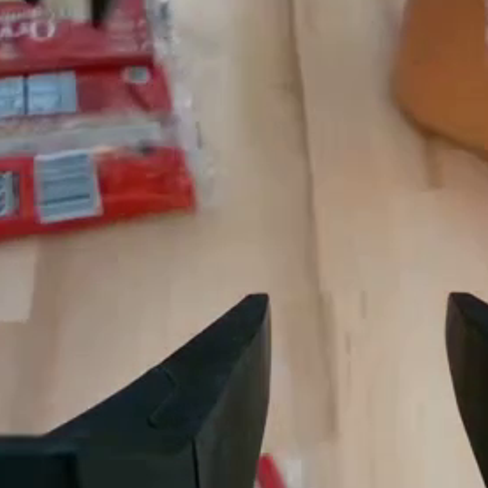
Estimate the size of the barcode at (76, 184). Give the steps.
True size ≈ 2.8 cm
Opposite edges: (37, 190), (98, 182)
Apparent size = √((98 - 37)² + (190 - 182)²) = 62 px
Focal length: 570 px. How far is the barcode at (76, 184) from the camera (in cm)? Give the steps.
Depth = focal length × true size / apparent size = 570 × 2.8 / 62 = 25.7 cm
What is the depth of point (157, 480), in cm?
4.8
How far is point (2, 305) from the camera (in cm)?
25.9
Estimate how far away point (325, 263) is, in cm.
30.1
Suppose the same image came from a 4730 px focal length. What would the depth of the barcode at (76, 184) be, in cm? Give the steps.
Depth = focal length × true size / apparent size = 4730 × 2.8 / 62 = 213.6 cm
